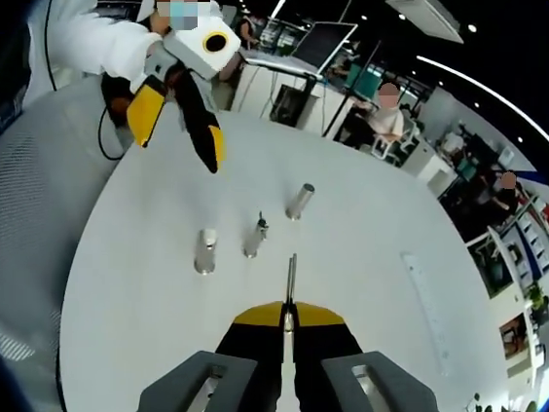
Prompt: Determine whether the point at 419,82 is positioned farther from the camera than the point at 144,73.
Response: yes

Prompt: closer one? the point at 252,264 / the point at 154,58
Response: the point at 154,58

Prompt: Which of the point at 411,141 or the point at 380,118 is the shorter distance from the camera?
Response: the point at 380,118

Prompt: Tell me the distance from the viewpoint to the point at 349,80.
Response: about 1.56 m

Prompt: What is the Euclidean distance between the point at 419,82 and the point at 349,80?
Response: about 3.91 m

